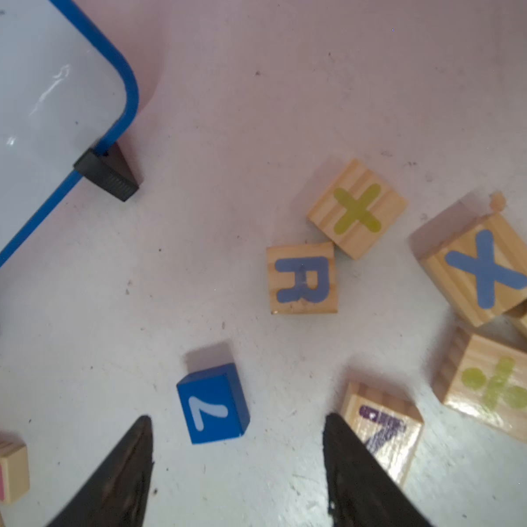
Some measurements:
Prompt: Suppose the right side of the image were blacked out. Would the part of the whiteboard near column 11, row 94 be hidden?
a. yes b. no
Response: b

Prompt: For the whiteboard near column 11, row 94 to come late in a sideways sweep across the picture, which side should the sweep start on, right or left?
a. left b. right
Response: b

